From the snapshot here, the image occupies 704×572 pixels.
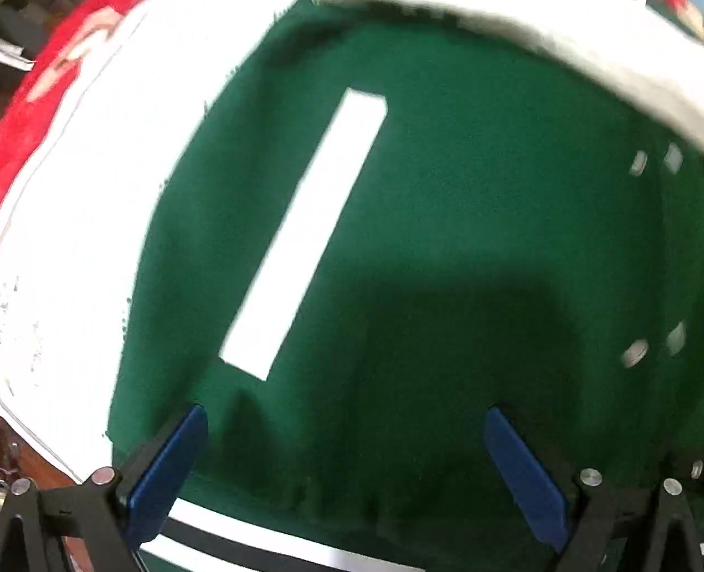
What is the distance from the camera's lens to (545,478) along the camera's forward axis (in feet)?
0.217

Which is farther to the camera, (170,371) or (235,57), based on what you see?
(235,57)

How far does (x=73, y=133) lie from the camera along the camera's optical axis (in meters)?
0.222

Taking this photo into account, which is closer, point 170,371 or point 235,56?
point 170,371

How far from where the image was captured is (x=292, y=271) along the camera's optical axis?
167 mm

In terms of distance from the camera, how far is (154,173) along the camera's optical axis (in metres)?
0.199

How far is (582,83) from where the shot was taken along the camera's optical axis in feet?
0.586

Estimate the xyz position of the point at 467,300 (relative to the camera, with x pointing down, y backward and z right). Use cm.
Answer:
(0.7, -16.0, 5.6)

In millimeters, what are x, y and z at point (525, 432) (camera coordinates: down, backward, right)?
(44, -87, 53)

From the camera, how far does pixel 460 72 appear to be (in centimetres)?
18.5

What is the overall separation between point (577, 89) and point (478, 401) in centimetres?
22.9

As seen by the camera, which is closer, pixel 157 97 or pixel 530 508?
pixel 530 508

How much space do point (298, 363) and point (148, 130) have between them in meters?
0.210

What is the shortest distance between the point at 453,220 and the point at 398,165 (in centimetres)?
4.1

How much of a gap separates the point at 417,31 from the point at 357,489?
293 mm

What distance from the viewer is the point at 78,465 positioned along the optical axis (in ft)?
0.581

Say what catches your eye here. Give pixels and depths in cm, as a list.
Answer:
- green jacket (451, 218): 16.7 cm

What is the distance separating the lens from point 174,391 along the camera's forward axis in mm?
156
